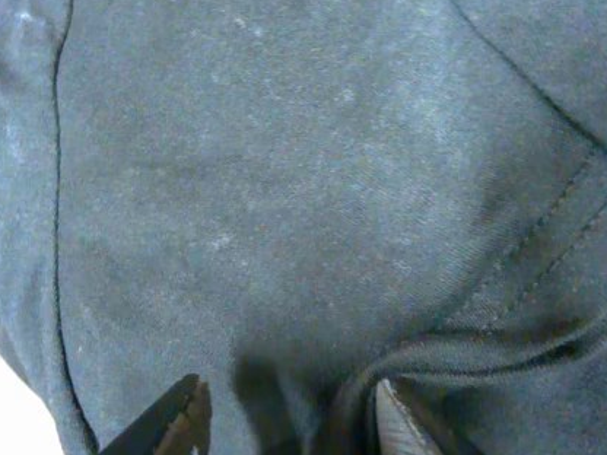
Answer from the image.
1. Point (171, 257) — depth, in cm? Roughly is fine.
12 cm.
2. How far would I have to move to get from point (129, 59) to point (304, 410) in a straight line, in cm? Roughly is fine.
10 cm.
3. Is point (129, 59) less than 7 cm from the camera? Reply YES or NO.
NO.
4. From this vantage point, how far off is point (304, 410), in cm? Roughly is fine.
11 cm.
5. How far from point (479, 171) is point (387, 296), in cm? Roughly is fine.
3 cm.
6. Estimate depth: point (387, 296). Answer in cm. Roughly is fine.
10 cm.
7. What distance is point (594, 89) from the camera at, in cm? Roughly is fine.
9 cm.
